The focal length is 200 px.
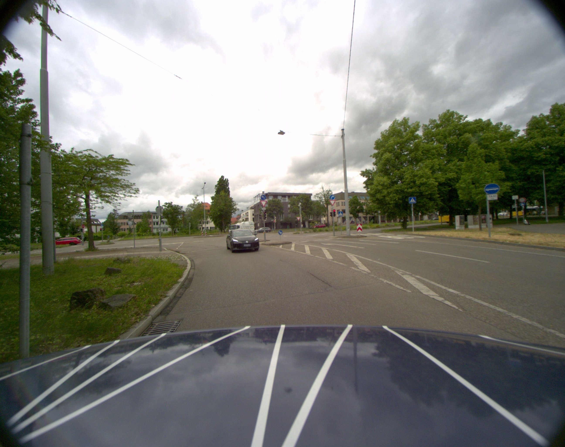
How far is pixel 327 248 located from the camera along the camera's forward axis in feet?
42.9

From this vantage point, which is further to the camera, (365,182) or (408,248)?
(365,182)

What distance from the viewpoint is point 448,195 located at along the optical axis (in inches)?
1029

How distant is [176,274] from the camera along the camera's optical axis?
7260mm

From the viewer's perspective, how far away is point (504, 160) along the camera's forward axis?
24.8m

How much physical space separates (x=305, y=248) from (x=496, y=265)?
364 inches

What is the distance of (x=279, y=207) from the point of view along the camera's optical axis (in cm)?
6233

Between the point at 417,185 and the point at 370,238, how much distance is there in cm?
984

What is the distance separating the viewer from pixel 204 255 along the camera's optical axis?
1349 centimetres

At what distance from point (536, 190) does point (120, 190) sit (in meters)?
49.3

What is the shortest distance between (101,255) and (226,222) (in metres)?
47.9

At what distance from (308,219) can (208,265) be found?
68.5 metres

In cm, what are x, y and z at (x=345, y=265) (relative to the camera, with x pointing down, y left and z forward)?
(150, -231, 742)

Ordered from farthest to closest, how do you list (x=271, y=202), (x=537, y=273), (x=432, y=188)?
(x=271, y=202), (x=432, y=188), (x=537, y=273)

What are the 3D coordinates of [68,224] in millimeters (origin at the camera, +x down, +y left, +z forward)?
(-67, 8572, 7891)

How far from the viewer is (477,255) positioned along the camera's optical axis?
8034 mm

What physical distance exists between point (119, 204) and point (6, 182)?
68.9 feet

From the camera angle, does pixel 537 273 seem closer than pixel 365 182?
Yes

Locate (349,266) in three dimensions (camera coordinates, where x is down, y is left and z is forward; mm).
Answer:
(1491, -2402, 7248)

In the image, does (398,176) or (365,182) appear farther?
(365,182)

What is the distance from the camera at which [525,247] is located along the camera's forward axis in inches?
343

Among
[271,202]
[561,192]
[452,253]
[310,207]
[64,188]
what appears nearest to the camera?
[452,253]

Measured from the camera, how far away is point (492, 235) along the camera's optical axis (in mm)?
13931
